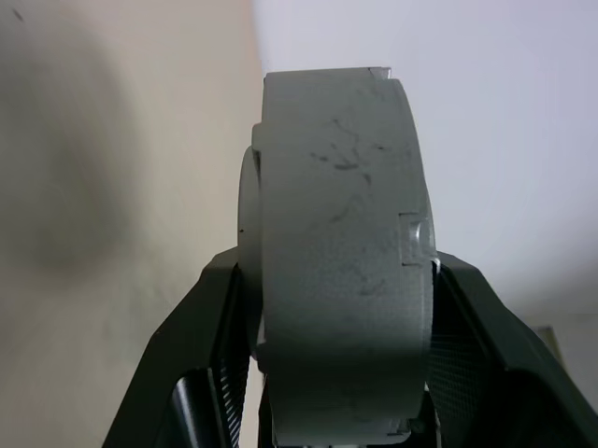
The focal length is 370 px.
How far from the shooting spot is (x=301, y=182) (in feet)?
0.23

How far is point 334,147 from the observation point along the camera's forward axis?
0.07 metres

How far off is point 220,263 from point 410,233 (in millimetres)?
41

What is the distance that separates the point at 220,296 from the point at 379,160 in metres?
0.04

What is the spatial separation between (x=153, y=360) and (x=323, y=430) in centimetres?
3.9

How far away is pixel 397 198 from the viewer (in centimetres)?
6.9

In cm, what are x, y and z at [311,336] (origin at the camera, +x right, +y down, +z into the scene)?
(0.2, 2.0, 6.6)

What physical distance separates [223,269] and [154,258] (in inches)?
5.19

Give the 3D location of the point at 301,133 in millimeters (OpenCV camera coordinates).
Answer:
(1, -20, 77)

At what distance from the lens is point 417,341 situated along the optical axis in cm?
6.4

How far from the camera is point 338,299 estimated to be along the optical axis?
0.07 m

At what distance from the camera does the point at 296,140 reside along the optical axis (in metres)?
0.08

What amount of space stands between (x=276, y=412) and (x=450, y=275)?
4.3 centimetres

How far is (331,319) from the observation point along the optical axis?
6.6 centimetres

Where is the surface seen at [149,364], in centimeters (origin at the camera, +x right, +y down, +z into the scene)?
(-2.5, 2.3, 6.2)

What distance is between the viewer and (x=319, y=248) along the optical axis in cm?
6.6

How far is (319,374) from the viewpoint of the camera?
0.224 ft
